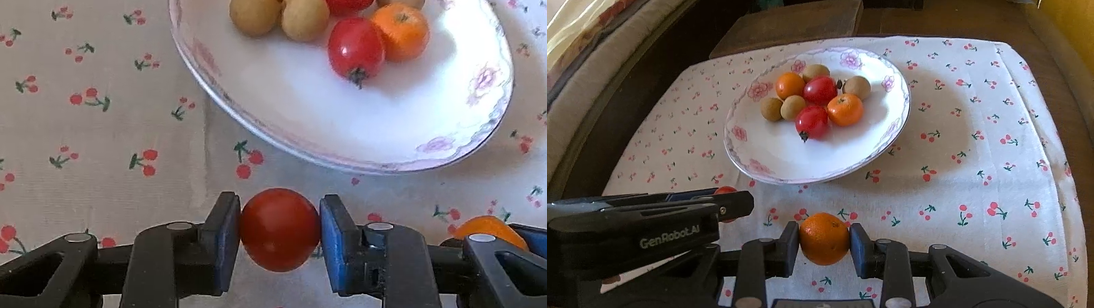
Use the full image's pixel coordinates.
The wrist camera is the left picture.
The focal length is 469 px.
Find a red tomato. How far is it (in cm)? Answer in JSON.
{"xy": [281, 229], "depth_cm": 14.0}
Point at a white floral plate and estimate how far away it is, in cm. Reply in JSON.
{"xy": [410, 137], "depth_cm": 22.4}
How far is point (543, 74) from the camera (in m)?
0.29
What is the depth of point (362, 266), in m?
0.10
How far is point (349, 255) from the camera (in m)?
0.11
